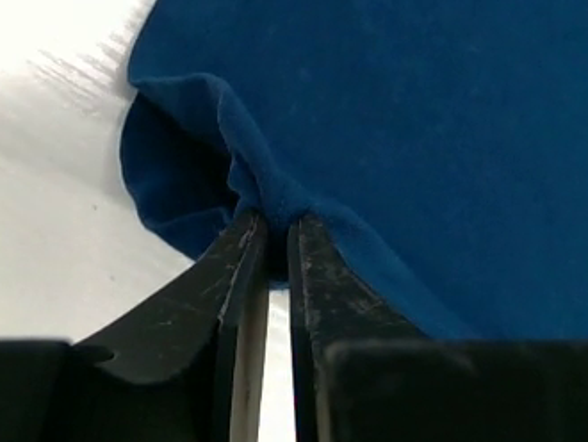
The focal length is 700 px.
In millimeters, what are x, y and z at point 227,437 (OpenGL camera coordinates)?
(-8, -25, -83)

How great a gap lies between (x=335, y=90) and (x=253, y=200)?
4.12 inches

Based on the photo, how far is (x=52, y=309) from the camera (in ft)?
0.72

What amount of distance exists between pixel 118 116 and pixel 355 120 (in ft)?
0.27

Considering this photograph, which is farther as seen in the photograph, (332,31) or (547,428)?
(332,31)

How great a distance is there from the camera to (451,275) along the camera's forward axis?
26.6 cm

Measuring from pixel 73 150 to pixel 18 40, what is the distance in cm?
3.6

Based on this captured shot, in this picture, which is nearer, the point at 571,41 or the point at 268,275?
the point at 268,275

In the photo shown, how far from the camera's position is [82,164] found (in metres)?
0.21

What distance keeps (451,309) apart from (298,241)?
0.16 metres

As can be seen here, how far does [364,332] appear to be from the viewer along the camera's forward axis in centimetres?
8.3

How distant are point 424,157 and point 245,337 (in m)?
0.16

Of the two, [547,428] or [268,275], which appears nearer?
[547,428]

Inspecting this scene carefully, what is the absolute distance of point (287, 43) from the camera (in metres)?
0.23

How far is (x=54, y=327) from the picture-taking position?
220 millimetres

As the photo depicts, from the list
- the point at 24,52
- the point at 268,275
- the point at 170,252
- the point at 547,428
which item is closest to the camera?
the point at 547,428

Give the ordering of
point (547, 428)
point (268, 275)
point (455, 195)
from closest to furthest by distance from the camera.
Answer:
point (547, 428)
point (268, 275)
point (455, 195)

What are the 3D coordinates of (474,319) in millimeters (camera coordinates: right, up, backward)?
(70, -38, -273)

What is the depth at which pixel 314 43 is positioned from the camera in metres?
0.23

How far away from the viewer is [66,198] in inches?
8.44

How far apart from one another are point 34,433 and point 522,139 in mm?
257

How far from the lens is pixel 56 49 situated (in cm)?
20.5

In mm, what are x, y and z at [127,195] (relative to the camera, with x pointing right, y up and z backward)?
(-52, 8, -221)
